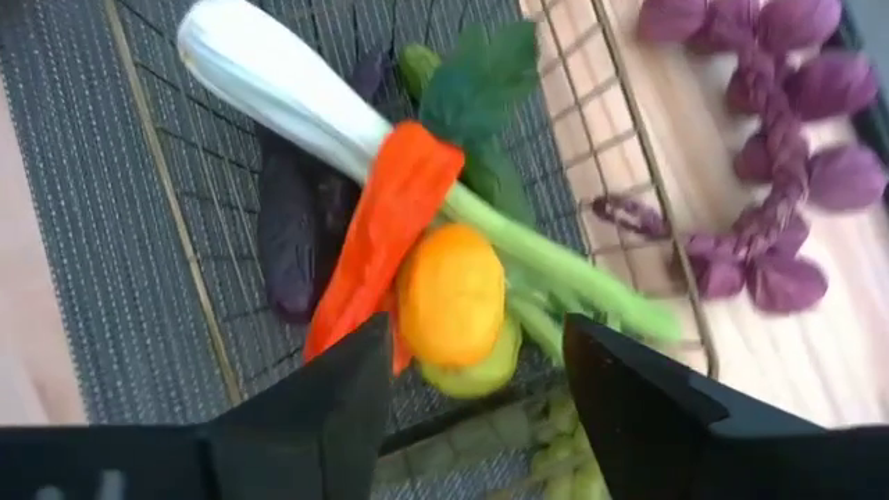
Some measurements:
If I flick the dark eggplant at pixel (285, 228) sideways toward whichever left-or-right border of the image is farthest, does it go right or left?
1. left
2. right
2

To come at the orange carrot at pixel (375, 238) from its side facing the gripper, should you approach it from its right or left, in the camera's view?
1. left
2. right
2

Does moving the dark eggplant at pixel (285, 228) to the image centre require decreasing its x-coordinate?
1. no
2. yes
1

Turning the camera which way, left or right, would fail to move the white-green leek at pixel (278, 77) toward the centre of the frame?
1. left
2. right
2

